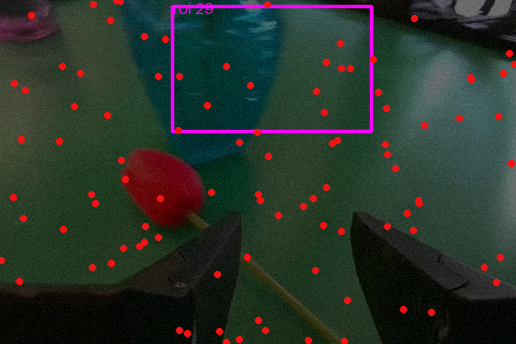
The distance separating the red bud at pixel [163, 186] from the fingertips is 9.0 centimeters.
